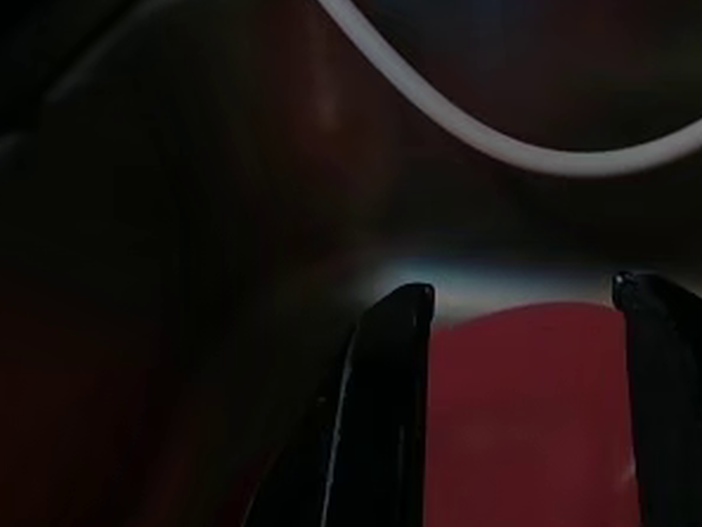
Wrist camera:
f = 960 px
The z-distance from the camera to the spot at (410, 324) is 3.7 inches.
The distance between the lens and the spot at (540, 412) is 13.8 inches.
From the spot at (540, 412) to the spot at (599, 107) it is 5.5 inches.
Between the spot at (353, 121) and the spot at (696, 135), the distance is 5.8 inches.
